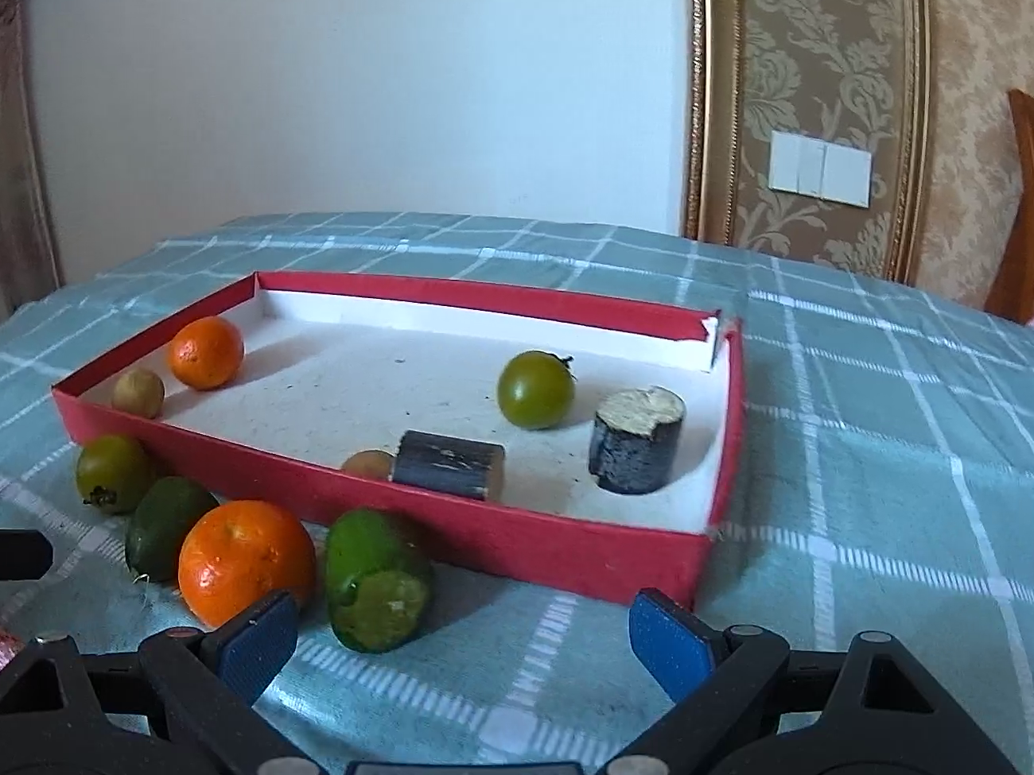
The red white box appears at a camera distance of 13 inches.
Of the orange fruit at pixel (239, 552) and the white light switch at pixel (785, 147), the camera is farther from the white light switch.
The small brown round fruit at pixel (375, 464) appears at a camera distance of 8 inches.
